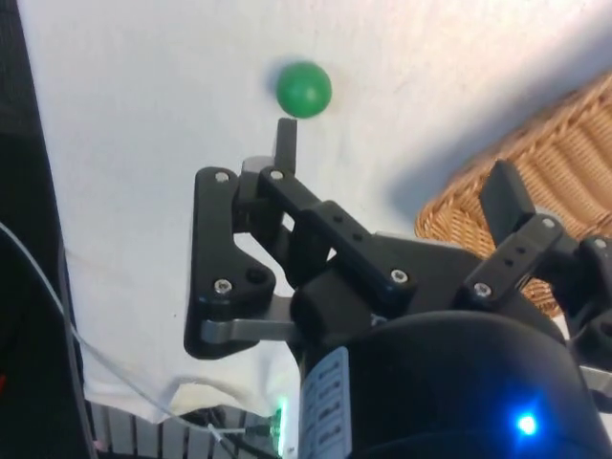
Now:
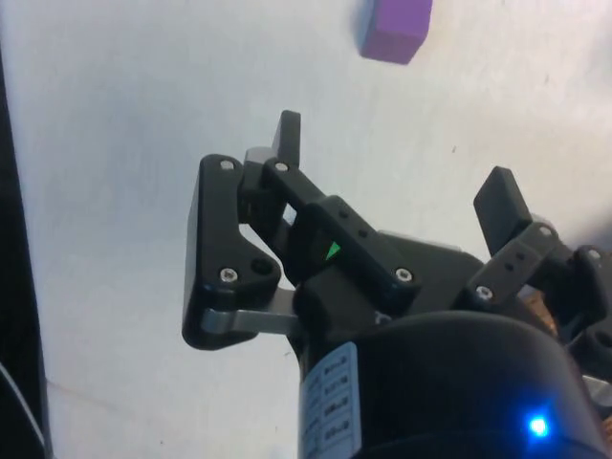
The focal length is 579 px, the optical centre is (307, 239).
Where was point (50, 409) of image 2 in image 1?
[70, 285]
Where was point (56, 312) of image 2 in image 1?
[67, 179]
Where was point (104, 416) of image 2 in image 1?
[120, 290]
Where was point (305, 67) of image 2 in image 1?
out of view
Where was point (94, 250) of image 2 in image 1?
[94, 111]
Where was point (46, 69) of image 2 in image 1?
out of view
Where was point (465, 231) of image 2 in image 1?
[433, 76]
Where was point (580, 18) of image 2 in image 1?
out of view
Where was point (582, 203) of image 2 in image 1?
[541, 38]
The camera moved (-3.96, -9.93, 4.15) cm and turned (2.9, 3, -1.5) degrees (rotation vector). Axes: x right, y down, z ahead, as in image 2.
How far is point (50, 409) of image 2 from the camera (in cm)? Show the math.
Match in image 1: (70, 285)
Lens distortion: small
Without the rotation = (70, 285) rotated by (-2.9, -3, 1.5) degrees = (31, 309)
Disparity in y = 309 − 409 = -100 px
Pixels from centre = 309 − 239 = 70 px
Depth = (focal length × move down − pixels from centre × move ahead) ÷ disparity = (579 × (-9.93) − 70 × 4.15) ÷ (-100) = (-5749.47 − 290.5) ÷ (-100) = -6039.97 ÷ (-100) = 60.4 cm
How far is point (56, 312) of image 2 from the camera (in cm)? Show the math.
Match in image 1: (67, 179)
Lens distortion: small
Without the rotation = (67, 179) rotated by (-2.9, -3, 1.5) degrees = (33, 201)
Disparity in y = 201 − 312 = -111 px
Pixels from centre = 201 − 239 = -38 px
Depth = (focal length × move down − pixels from centre × move ahead) ÷ disparity = (579 × (-9.93) − (-38) × 4.15) ÷ (-111) = (-5749.47 − (-157.7)) ÷ (-111) = -5591.77 ÷ (-111) = 50.4 cm
